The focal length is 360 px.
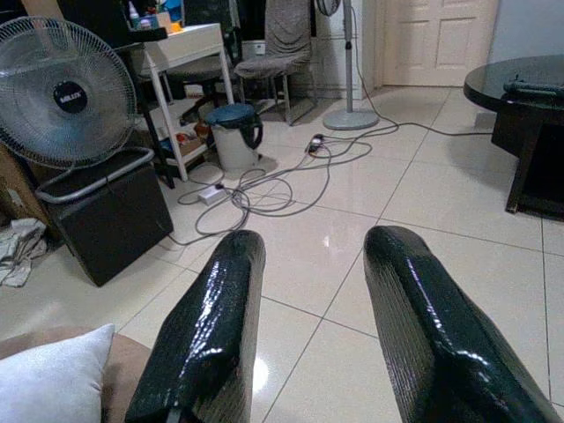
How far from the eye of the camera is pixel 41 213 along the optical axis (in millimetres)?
1432

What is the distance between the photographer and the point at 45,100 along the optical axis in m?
1.089

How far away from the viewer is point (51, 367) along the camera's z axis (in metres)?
0.421

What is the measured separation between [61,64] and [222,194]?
30.63 inches

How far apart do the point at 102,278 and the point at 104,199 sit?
0.925 feet

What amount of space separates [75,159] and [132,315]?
0.544m

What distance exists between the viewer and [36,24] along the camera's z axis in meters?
1.064

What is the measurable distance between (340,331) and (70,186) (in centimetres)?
98.5

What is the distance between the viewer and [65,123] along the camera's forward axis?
113.5 centimetres

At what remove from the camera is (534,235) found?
1.229 m

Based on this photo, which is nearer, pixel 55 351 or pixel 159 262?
pixel 55 351

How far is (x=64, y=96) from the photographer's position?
110.9cm

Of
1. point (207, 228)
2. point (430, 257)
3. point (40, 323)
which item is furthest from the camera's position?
point (207, 228)

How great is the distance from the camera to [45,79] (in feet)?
3.561

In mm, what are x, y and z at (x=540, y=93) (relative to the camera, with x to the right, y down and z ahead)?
(854, -388, 1207)

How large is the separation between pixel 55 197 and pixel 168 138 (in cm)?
74.3

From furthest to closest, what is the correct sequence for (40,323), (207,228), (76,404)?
(207,228) → (40,323) → (76,404)

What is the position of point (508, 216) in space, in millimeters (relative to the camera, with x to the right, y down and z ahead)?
(825, 22, 1327)

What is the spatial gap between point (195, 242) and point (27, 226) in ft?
2.189

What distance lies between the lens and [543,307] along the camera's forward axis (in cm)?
100.0

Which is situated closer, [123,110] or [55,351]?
[55,351]

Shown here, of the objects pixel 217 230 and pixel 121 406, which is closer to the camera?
pixel 121 406

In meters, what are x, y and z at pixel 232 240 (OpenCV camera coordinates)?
(-0.014, 0.008, 0.095)
